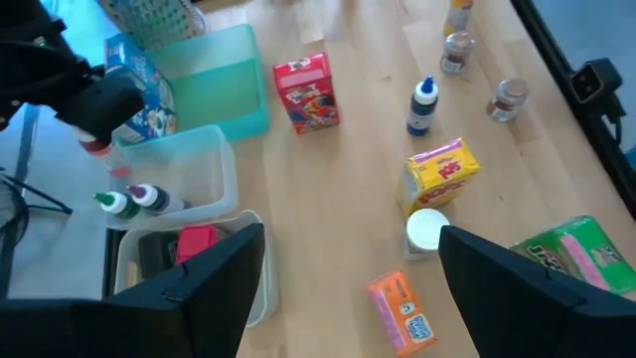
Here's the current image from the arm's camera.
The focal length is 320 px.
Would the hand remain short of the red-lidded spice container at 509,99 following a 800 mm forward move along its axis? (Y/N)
N

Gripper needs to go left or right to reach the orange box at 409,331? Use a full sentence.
In the photo, the orange box at 409,331 is found to the right of the gripper.

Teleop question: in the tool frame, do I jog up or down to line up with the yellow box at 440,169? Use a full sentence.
In the gripper frame, pointing straight at the yellow box at 440,169 requires the gripper to move down.

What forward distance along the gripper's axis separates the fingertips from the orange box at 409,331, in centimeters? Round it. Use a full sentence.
The gripper's remaining advance to be level with the orange box at 409,331 is 13 cm.

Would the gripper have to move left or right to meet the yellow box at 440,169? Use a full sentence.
From the hand's current position, the yellow box at 440,169 is to the right.

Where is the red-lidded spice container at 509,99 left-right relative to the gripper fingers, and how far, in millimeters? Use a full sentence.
Lining my fingers up with the red-lidded spice container at 509,99 takes a sideways move of 248 mm to the right.

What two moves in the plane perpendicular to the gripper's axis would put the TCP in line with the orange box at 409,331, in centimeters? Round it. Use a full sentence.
To center the orange box at 409,331 on the tool axis, the gripper moves 7 cm to the right and 17 cm down.

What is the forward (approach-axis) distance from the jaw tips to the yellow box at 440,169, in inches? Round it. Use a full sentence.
Along where the gripper points, the separation between its tips and the yellow box at 440,169 is 9 in.

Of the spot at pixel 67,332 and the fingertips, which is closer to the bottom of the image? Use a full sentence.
The spot at pixel 67,332 is closer to the bottom edge than the fingertips.

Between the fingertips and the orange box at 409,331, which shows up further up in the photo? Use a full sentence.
The fingertips are further up in the photo.

